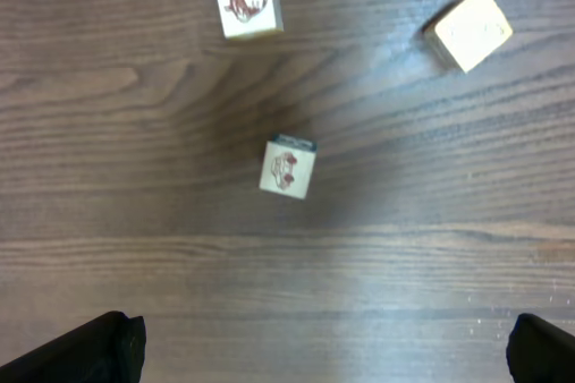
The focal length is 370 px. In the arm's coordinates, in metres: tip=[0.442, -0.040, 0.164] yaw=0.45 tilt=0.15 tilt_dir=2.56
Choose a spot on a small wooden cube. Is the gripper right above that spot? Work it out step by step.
Small wooden cube: at (289, 160)
Going straight down, the gripper lands at: (329, 174)
Error right in the picture ≈ -0.023 m
Error up in the picture ≈ 0.016 m
Picture right, in the arm's axes = (cos(yaw), sin(yaw)) = (cos(0.45), sin(0.45)) = (0.900, 0.435)
Picture up, in the arm's axes = (-sin(yaw), cos(yaw)) = (-0.435, 0.900)
Move = error right × picture right + error up × picture up = -0.023 × (0.900, 0.435) + 0.016 × (-0.435, 0.900) = (-0.028, 0.004) m
Target = tip + move = (0.442, -0.040) + (-0.028, 0.004) = (0.414, -0.036) m
Length of the move = √((-0.028)² + 0.004²) = 0.028 m
Lined up (within 0.02 m)? 0.028 ≥ 0.02, so no
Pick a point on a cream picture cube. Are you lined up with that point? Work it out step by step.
Cream picture cube: at (251, 18)
Going straight down, the gripper lands at: (329, 174)
Error right in the picture ≈ -0.043 m
Error up in the picture ≈ 0.093 m
Picture right, in the arm's axes = (cos(yaw), sin(yaw)) = (cos(0.45), sin(0.45)) = (0.900, 0.435)
Picture up, in the arm's axes = (-sin(yaw), cos(yaw)) = (-0.435, 0.900)
Move = error right × picture right + error up × picture up = -0.043 × (0.900, 0.435) + 0.093 × (-0.435, 0.900) = (-0.079, 0.065) m
Target = tip + move = (0.442, -0.040) + (-0.079, 0.065) = (0.363, 0.025) m
Length of the move = √((-0.079)² + 0.065²) = 0.102 m
Lined up (within 0.02 m)? 0.102 ≥ 0.02, so no
